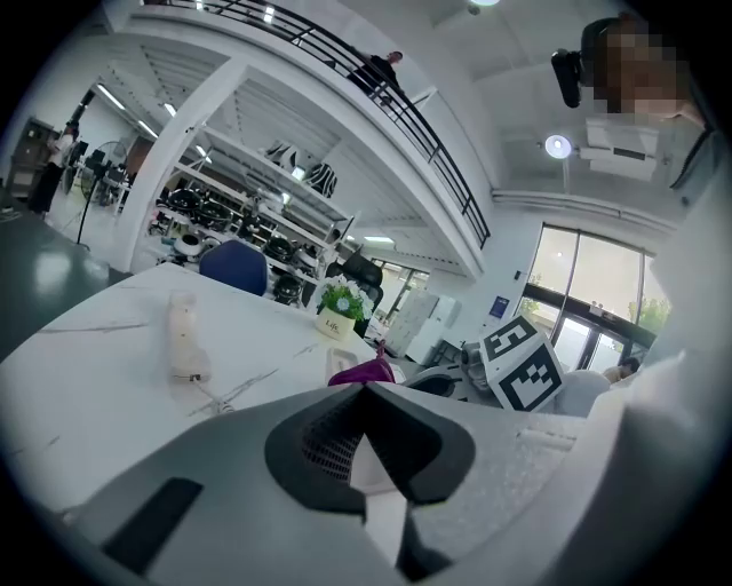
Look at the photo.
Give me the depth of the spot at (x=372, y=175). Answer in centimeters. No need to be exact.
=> Depth: 253 cm.
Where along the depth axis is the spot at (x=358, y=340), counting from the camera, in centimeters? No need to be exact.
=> 64 cm, roughly.
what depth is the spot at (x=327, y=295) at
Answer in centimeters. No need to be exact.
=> It's 51 cm away.
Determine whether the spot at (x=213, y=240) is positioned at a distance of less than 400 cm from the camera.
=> Yes.
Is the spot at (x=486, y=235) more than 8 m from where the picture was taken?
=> No.
